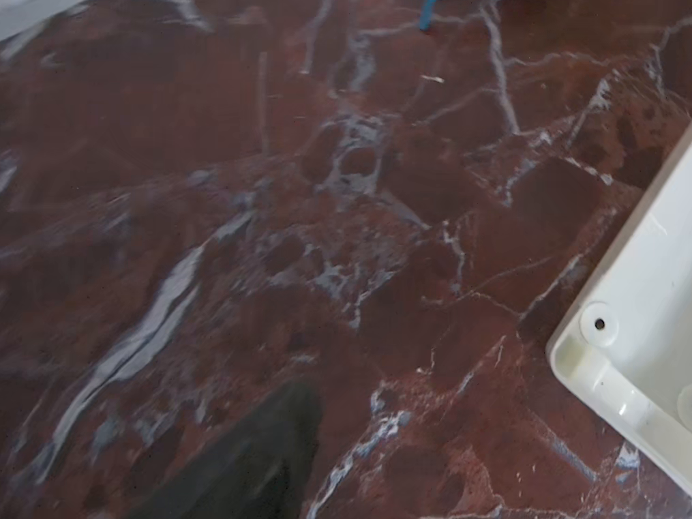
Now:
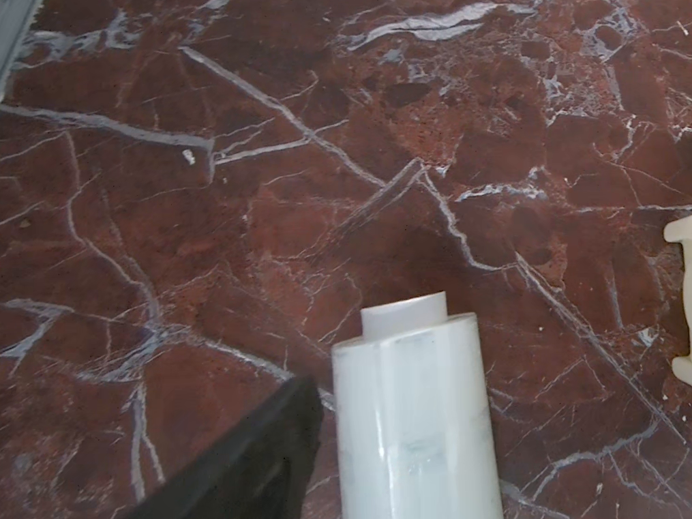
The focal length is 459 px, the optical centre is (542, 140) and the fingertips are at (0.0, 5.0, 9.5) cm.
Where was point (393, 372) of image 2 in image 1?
out of view
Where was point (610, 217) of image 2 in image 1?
[498, 362]
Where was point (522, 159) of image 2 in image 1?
[352, 397]
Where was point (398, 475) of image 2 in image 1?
out of view
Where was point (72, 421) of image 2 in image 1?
out of view
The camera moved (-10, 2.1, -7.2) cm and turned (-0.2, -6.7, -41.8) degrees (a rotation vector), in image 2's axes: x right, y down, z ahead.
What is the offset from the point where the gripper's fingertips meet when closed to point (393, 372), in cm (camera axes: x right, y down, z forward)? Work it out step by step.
Same point in image 1: out of view, so can't triangulate
Depth ≈ 19.4 cm
Right of the camera ≈ -6.3 cm
Down from the camera ≈ 9.2 cm
Offset = (right, down, depth) - fingertips = (-6.3, 9.2, 19.4) - (0.0, 5.0, 9.5) = (-6.3, 4.2, 9.9) cm
Between the fingers? no
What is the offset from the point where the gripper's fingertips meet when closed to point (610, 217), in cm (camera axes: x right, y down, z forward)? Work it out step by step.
Same point in image 1: (498, 362)
Lens distortion: small
Corrected for the turn = (498, 362) rotated by (0.2, 6.7, 41.8) degrees = (415, 290)
Parallax in x = 415 - 610 = -195 px
Pixels from centre = 415 - 542 = -127 px
Depth = (focal length × move right - pixels from centre × move ahead) / parallax = (459 × (-10) - (-127) × (-7.2)) / (-195) = (-4590 - 914.4) / (-195) = -5504.4 / (-195) = 28.2 cm
Right of the camera ≈ 4.2 cm
Down from the camera ≈ 4.5 cm
Offset = (right, down, depth) - fingertips = (4.2, 4.5, 28.2) - (0.0, 5.0, 9.5) = (4.2, -0.5, 18.7) cm
Between the fingers? no
